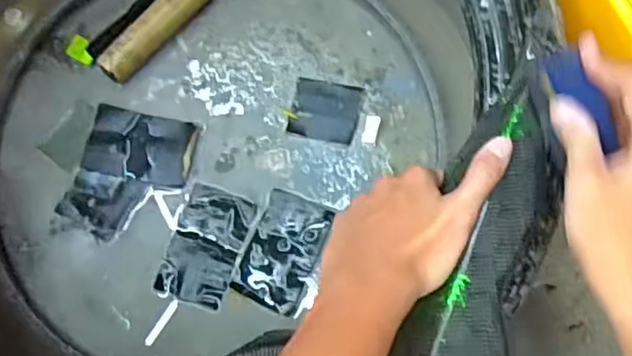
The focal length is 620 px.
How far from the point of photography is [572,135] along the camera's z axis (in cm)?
37.1

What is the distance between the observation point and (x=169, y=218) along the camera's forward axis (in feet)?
2.122

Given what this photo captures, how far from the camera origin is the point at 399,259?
13.89 inches

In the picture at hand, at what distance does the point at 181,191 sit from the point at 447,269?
361 mm

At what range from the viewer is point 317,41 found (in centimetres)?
69.0

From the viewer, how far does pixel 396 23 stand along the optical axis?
666mm

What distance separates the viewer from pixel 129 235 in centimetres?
64.5

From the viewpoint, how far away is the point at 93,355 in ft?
1.995

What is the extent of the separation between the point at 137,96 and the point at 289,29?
180mm

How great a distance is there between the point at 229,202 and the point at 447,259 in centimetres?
32.8

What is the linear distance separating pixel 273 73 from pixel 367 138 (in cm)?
12.3

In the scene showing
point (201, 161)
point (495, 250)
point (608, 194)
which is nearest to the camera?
point (608, 194)

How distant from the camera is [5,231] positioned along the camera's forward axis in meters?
0.648

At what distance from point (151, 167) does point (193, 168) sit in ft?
0.144

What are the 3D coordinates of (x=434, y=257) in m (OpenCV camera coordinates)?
(0.070, 0.047, 0.367)

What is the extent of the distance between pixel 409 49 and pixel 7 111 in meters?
0.429

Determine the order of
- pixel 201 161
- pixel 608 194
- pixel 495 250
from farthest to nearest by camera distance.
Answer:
pixel 201 161 > pixel 495 250 > pixel 608 194

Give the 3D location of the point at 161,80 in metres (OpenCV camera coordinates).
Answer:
(-0.166, -0.105, 0.688)

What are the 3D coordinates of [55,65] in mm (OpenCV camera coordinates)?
(-282, -122, 696)

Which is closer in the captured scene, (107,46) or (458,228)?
(458,228)

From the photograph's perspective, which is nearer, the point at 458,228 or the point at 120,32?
the point at 458,228

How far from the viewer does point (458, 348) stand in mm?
362

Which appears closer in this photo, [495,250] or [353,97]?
[495,250]
